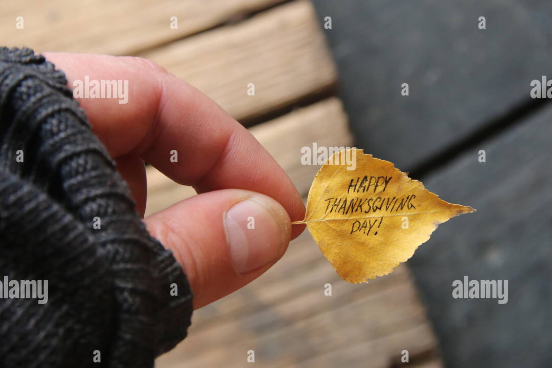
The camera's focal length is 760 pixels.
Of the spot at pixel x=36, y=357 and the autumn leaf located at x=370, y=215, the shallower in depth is the spot at pixel x=36, y=357.
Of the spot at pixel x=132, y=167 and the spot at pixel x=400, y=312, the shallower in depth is the spot at pixel x=132, y=167.
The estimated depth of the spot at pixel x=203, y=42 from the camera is 27.8 cm.
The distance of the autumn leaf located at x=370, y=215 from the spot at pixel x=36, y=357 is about 8.5 cm.
